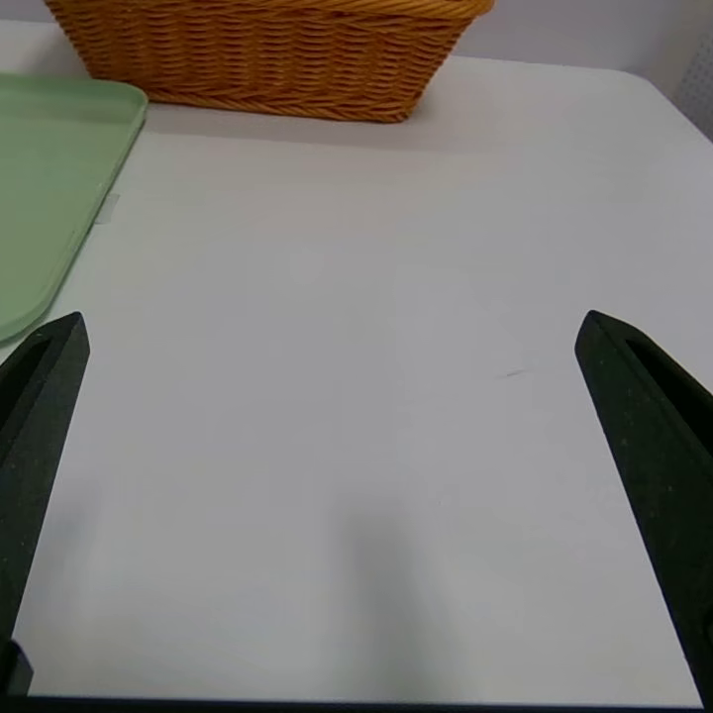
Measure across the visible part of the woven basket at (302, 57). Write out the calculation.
Physical size ≈ 23.4 cm
Edges: (83, 61), (442, 61)
Size in pixels = 442 − 83 = 359 px
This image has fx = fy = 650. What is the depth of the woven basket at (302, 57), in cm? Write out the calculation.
Depth = focal length × physical size ÷ size in pixels = 650 × 23.4 ÷ 359 = 42.4 cm
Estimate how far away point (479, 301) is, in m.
0.301
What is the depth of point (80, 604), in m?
0.181
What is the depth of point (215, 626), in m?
0.178
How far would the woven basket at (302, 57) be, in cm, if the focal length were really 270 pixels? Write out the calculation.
Depth = focal length × physical size ÷ size in pixels = 270 × 23.4 ÷ 359 = 17.6 cm
